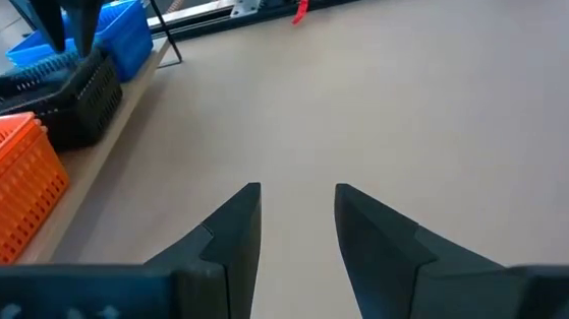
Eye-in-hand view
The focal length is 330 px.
<question>Which direction, left or right, would a camera pan that heads away from the black basket at pixel x=65, y=88?</question>
<answer>right</answer>
<question>In a selfie-style mirrored version of this photo, is the black basket at pixel x=65, y=88 on the left side?</question>
<answer>no</answer>
